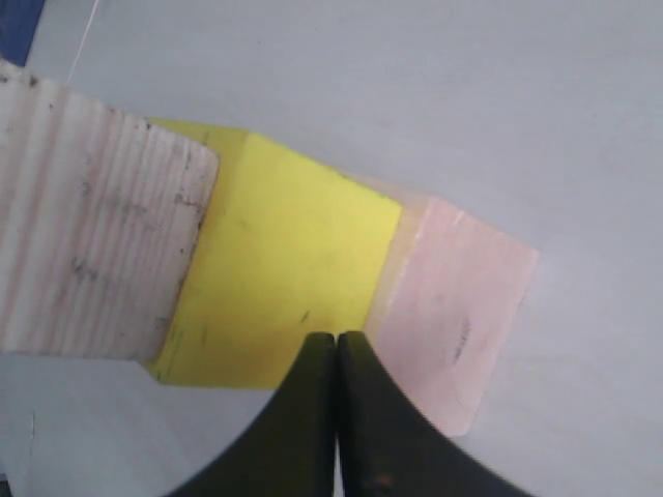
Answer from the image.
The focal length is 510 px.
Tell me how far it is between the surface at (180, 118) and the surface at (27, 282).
37.8 centimeters

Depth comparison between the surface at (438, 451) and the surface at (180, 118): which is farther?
the surface at (180, 118)

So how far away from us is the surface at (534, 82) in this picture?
22.8 centimeters

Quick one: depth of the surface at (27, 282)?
9.5 centimeters

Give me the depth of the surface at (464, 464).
6.7 centimeters

